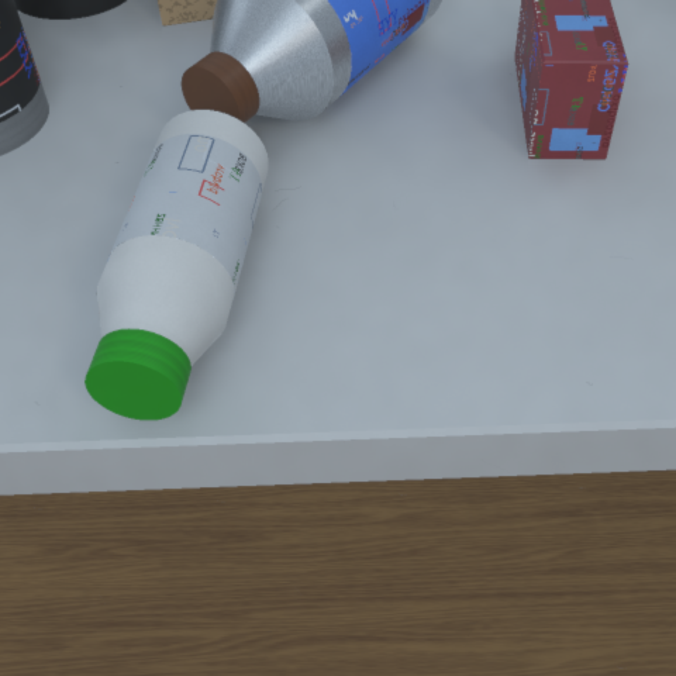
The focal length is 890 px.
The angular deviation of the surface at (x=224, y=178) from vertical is 51°.
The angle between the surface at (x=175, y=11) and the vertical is 0°.
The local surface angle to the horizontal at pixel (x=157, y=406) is 90°.
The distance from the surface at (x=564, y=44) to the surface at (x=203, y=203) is 16.0 centimeters.
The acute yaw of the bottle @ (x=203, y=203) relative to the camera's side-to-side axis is 83°.
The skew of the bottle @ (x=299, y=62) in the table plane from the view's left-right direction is 56°.
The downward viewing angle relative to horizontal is 49°.
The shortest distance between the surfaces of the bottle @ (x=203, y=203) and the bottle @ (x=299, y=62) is 1.5 centimeters.
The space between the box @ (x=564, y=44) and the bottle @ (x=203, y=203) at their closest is 11.1 centimeters.
